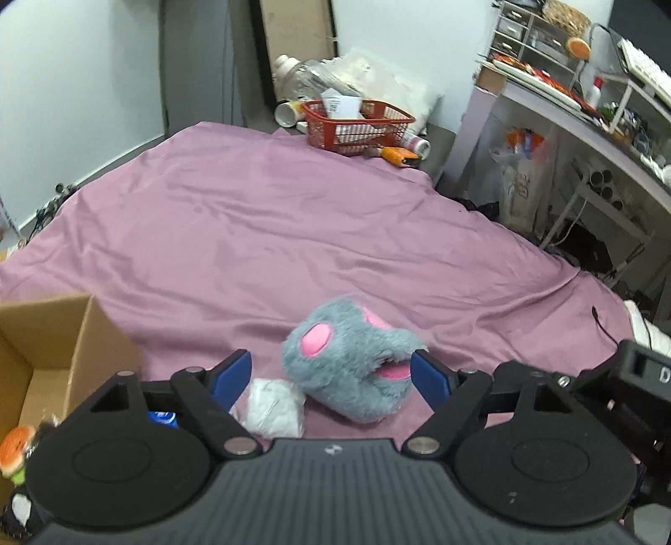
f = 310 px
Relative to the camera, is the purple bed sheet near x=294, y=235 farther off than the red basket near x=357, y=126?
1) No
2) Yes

1) No

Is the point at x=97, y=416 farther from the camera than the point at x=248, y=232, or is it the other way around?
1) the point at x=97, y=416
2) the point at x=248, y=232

2) the point at x=248, y=232

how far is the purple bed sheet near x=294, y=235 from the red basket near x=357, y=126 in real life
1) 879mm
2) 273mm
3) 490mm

2) 273mm

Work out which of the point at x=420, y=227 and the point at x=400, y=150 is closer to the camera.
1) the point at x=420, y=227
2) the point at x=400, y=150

1) the point at x=420, y=227

